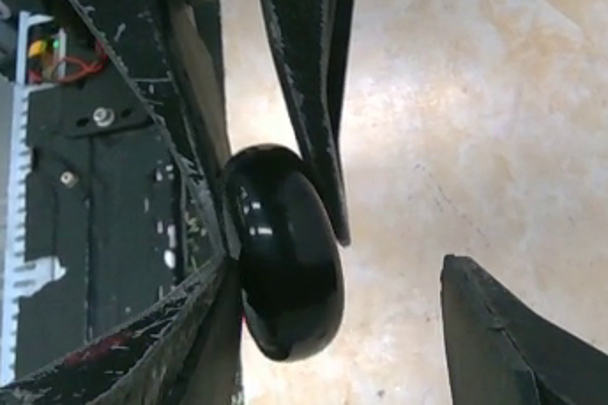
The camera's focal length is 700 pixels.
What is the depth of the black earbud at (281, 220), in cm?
16.4
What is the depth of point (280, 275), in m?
0.152
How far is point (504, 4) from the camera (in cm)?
45.9
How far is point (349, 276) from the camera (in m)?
0.430
